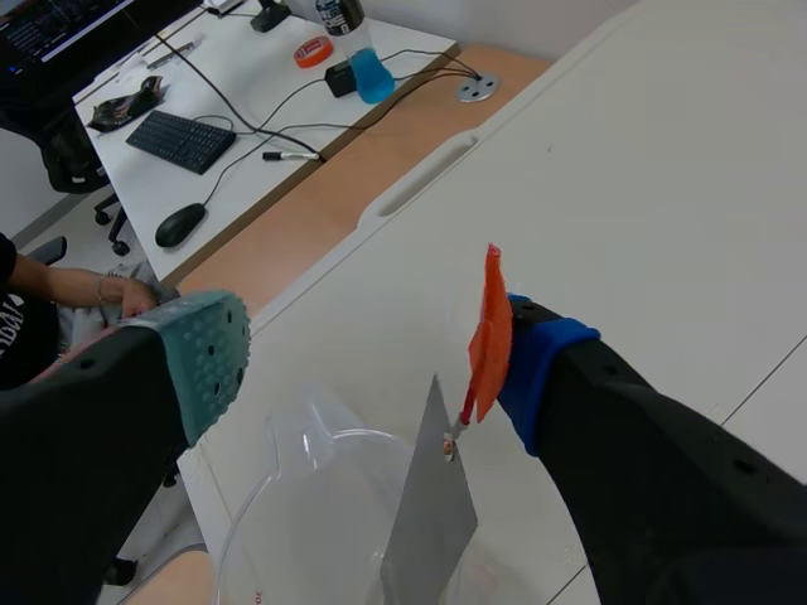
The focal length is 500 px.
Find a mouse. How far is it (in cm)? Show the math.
Pixel: (183, 221)
Opposite edges: (159, 244), (199, 204)
Size in the image = sqrt((199 - 159)^2 + (244 - 204)^2) = 57 px
True size: about 10.0 cm
Distance = focal length * true size / size in the image = 500 * 10.0 / 57 = 87.7 cm
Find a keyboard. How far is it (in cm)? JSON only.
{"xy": [183, 141], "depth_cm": 107.3}
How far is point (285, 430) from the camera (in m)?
0.31
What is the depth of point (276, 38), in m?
1.25
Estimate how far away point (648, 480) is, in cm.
7.8
